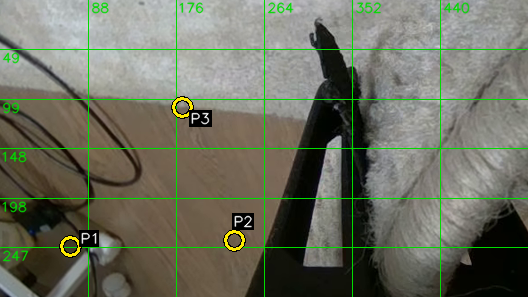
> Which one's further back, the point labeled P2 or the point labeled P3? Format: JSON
{"estimate": "point labeled P2"}
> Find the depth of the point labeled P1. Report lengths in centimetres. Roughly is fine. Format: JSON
{"estimate_cm": 120}
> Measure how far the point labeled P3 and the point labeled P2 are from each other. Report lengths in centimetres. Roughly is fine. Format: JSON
{"estimate_cm": 26}
